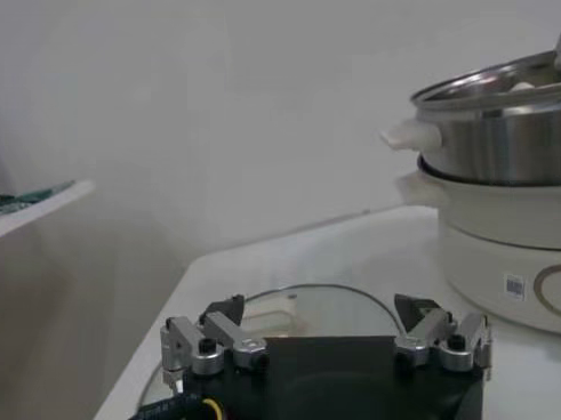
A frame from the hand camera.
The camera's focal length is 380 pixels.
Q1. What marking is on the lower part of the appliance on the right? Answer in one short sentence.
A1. It has a small square label that looks like a printed code.

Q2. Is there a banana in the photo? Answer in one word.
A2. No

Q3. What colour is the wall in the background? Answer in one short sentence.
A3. The wall is a pale grey-white.

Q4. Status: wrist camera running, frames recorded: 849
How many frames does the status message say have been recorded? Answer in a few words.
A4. 849 frames

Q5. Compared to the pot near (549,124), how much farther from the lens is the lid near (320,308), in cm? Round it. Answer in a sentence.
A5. The front-to-back separation from the pot near (549,124) back to the lid near (320,308) is 22 centimeters.

